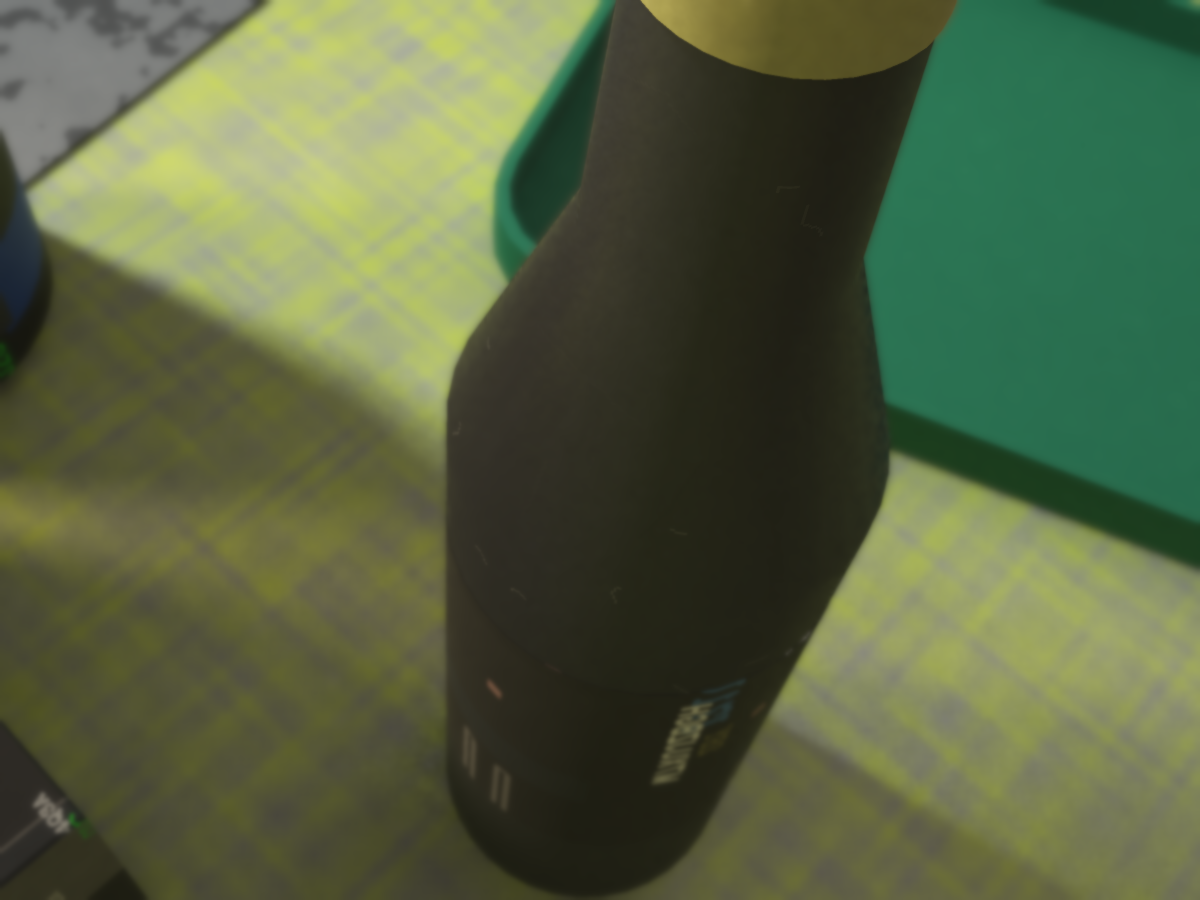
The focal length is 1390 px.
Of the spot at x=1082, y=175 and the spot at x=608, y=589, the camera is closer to the spot at x=608, y=589.
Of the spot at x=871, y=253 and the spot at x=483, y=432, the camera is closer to the spot at x=483, y=432.
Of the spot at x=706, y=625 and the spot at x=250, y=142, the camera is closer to the spot at x=706, y=625.
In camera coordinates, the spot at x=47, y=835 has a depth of 22.4 centimeters.
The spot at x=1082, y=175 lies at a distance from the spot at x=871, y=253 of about 7.4 centimeters.
